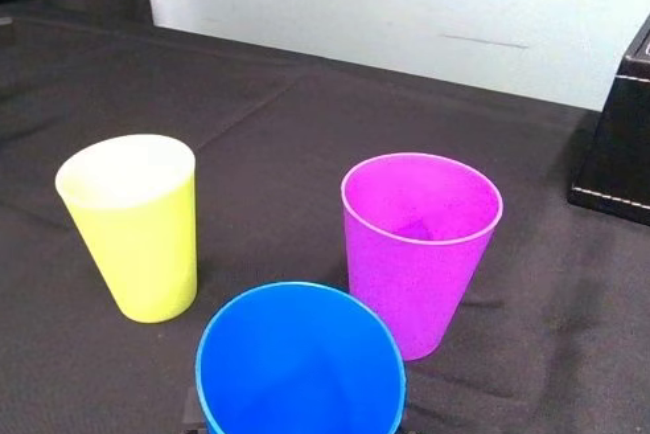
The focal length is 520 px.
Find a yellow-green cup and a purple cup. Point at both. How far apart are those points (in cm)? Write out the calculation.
Yellow-green cup: at (126, 188), depth ≈ 27.2 cm
Purple cup: at (422, 212), depth ≈ 25.0 cm
Gap across the image ≈ 14.8 cm
Depth gap = 27.2 - 25.0 = 2.2 cm
Distance = √(gap across the image² + depth gap²) = √(14.8² + 2.2²) = 15.0 cm
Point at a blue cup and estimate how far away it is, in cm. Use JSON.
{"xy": [301, 377], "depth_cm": 18.2}
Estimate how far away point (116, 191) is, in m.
0.270
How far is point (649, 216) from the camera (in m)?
0.312
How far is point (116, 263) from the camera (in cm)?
24.3
